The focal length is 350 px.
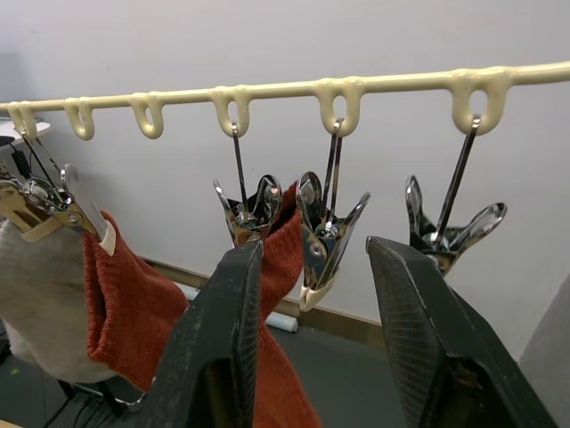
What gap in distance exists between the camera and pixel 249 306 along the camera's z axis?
7.5 centimetres

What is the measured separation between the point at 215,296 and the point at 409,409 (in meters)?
0.047

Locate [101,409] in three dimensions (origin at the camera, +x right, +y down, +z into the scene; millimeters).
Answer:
(-508, 546, 946)

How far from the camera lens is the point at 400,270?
8.0 cm

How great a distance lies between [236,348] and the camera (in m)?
0.061

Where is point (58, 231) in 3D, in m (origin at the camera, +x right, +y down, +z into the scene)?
(-0.133, 0.011, 0.201)

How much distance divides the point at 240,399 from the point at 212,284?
0.078 feet

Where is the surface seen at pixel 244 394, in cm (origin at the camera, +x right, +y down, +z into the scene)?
(-0.8, 3.4, 6.3)

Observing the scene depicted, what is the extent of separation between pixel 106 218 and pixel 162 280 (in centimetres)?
5.3

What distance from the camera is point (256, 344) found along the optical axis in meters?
0.077

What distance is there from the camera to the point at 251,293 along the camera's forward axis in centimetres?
7.7

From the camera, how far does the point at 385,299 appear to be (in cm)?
9.1

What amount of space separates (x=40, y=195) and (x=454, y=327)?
0.194m

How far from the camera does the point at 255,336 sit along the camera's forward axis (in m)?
0.077

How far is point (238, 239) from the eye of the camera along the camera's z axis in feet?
0.548

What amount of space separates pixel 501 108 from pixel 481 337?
8.3 cm

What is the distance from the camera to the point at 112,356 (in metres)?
0.167

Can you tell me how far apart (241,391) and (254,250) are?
0.038 meters
